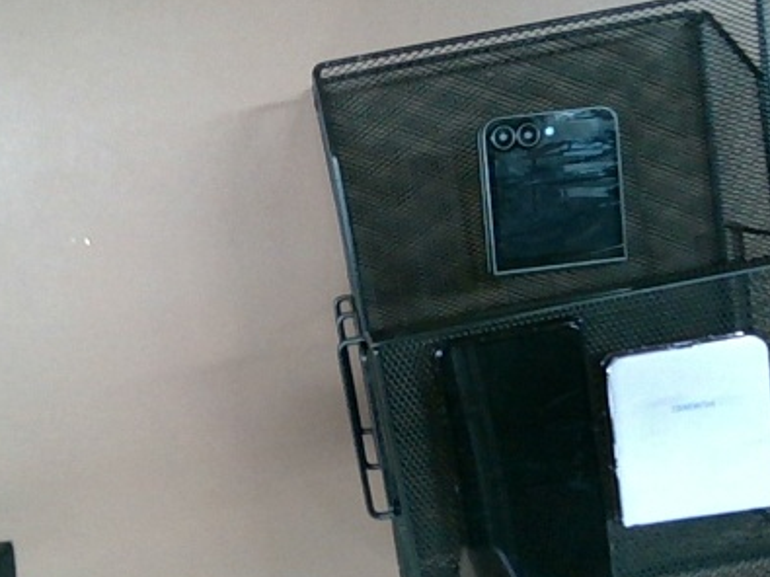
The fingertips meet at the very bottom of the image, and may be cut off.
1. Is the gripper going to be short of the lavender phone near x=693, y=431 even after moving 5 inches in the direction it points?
yes
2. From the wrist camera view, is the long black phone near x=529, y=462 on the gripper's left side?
no
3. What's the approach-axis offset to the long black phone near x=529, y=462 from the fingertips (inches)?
about 7.5 inches
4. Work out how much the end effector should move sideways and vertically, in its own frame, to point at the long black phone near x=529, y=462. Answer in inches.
4.9 inches to the right, 1.7 inches down
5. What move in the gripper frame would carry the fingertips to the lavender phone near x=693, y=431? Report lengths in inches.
7.9 inches to the right, 1.1 inches down, 7.3 inches forward
